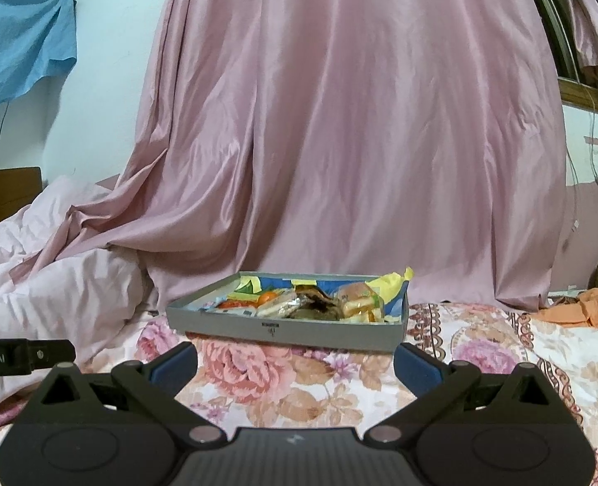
point (187,35) observed depth (cm): 59.7
less depth (point (327,108) vs point (395,131)): point (395,131)
point (109,123) observed depth (cm): 92.5
point (451,148) z distance from camera (cm): 57.7
point (246,30) observed depth (cm): 64.3
